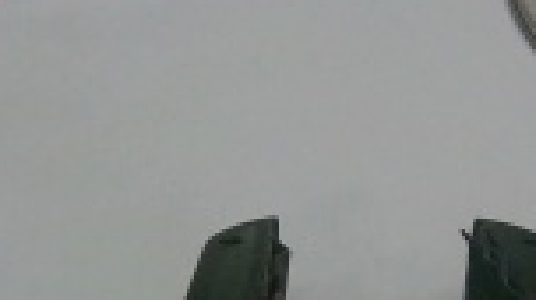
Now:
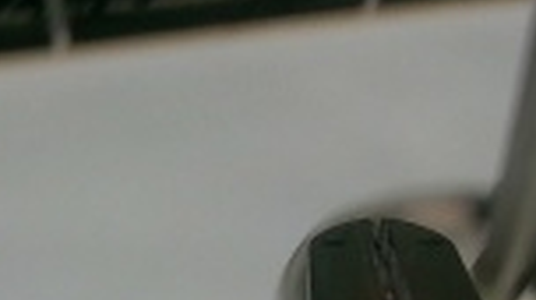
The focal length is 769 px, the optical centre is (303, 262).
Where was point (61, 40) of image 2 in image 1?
out of view
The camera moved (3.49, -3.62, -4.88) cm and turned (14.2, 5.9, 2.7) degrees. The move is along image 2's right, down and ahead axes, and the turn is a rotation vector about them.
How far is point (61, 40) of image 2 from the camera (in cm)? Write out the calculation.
Match in image 1: out of view, so can't triangulate
Depth by eye ≈ 167.6 cm
